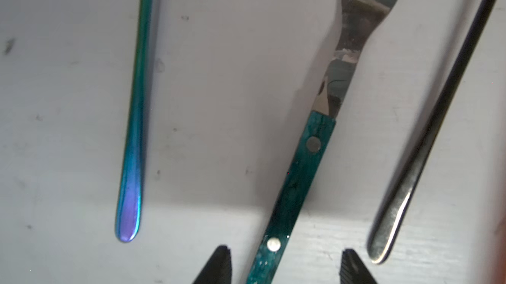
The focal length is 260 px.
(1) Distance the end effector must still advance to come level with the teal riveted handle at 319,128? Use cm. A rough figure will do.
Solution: 3
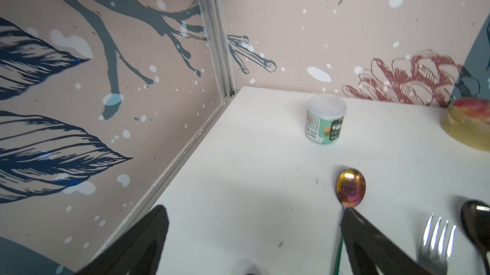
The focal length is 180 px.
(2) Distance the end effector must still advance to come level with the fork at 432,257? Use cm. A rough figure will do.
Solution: 5
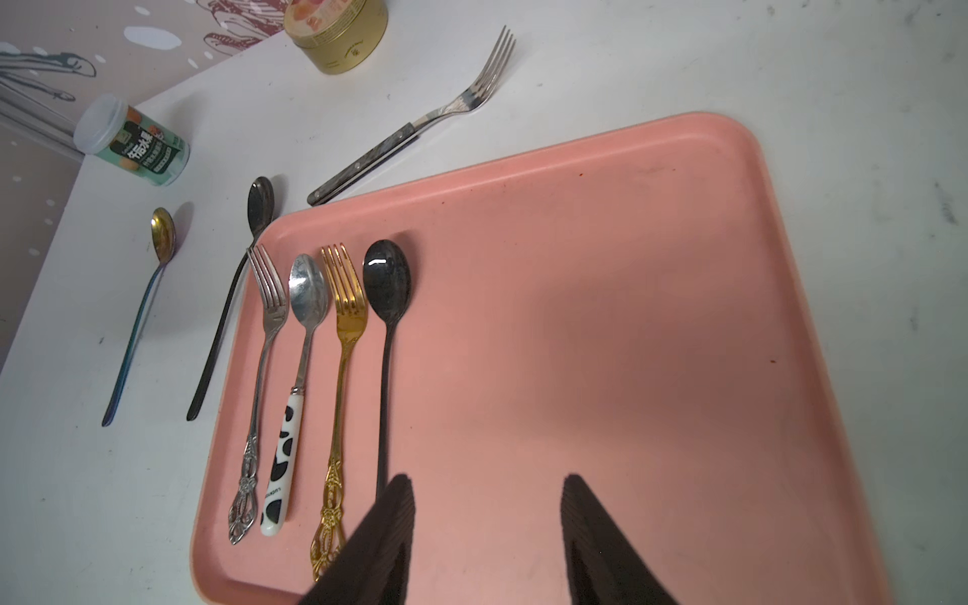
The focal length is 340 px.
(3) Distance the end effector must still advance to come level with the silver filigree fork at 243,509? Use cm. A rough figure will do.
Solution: 9
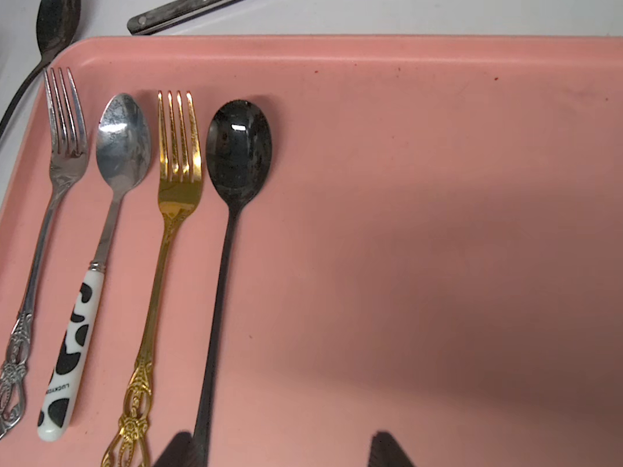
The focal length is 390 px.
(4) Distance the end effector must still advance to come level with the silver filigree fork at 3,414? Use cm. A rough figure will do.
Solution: 9
